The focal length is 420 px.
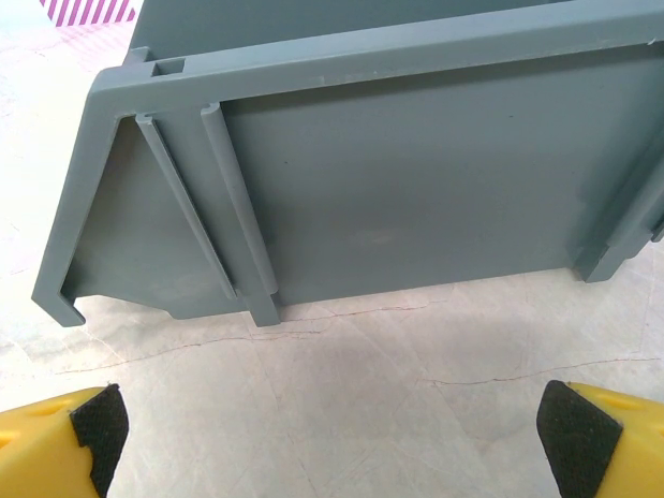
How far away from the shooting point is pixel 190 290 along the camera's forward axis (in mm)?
166

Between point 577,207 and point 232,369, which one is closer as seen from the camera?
point 577,207

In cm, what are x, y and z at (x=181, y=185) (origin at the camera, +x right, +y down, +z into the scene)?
(-3.9, -1.6, 10.8)

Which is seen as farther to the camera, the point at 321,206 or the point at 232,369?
the point at 232,369

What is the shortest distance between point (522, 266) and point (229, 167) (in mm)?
130

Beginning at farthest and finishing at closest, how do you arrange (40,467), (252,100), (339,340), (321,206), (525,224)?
(339,340), (525,224), (321,206), (252,100), (40,467)

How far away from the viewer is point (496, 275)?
0.596ft

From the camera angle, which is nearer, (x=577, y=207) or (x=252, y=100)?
(x=252, y=100)

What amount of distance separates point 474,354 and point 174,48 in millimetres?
211

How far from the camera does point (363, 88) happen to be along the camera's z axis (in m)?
0.101

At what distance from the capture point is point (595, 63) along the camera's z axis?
0.335 feet

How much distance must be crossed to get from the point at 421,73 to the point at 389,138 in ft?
0.075

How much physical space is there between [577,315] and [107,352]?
19.9 centimetres

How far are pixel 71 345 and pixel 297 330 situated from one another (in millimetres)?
101

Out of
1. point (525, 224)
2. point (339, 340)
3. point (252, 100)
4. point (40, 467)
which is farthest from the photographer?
point (339, 340)

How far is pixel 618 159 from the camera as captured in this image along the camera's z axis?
12.9 centimetres

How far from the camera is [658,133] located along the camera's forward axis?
0.121 m

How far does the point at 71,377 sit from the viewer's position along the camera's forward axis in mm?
174

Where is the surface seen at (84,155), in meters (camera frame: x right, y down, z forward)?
(-0.062, -0.023, 0.103)

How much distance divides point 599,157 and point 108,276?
0.555 feet

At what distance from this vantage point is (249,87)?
0.093 m

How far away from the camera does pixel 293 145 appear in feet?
0.367

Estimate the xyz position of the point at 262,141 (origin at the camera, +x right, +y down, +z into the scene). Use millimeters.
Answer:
(-18, -28, 110)
